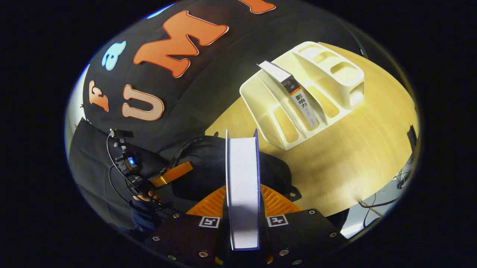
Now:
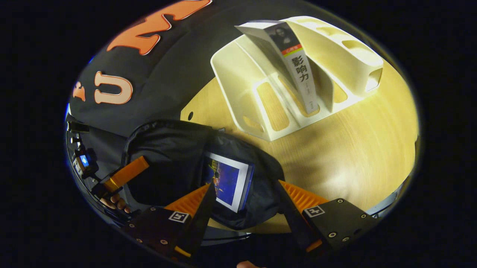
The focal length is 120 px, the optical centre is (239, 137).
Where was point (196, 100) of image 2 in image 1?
[221, 121]
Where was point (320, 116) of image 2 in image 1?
[320, 129]
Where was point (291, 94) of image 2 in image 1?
[298, 114]
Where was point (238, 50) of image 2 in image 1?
[258, 82]
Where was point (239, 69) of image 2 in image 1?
[259, 97]
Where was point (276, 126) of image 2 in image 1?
[289, 139]
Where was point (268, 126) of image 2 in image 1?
[284, 140]
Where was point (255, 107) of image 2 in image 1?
[273, 126]
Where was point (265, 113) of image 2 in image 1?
[281, 130]
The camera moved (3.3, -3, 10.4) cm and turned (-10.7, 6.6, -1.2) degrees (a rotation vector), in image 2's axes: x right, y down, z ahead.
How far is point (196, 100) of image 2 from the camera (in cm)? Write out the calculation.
Match in image 1: (221, 121)
Lens distortion: too large to triangulate
Estimated depth ≈ 60.0 cm
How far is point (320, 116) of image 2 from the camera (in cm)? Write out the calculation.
Match in image 1: (320, 129)
Lens distortion: too large to triangulate
Estimated depth ≈ 20.7 cm
